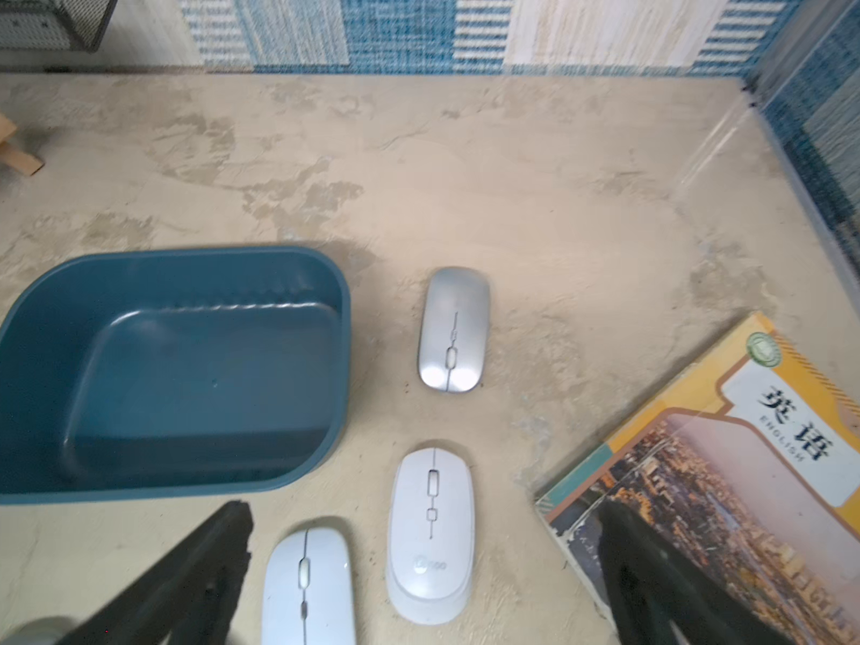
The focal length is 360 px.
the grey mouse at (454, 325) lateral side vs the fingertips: Right.
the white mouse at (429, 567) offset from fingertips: 0.1 centimeters right, then 14.6 centimeters down, then 7.7 centimeters forward.
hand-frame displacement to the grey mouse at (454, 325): 2.2 centimeters right, then 5.2 centimeters down, then 20.8 centimeters forward.
